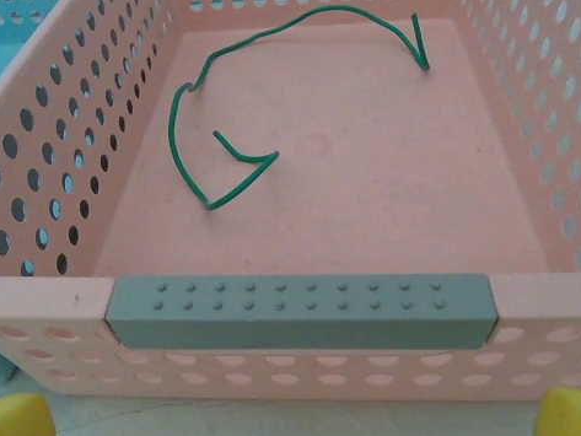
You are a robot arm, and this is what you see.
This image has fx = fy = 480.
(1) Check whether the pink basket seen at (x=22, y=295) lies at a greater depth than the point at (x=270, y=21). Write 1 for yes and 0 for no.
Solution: 0
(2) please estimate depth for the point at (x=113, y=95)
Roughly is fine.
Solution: 24 cm
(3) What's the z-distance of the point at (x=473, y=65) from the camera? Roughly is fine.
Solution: 29 cm
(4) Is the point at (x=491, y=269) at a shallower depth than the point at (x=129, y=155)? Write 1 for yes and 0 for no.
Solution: 1
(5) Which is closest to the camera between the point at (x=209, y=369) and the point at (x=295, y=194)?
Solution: the point at (x=209, y=369)
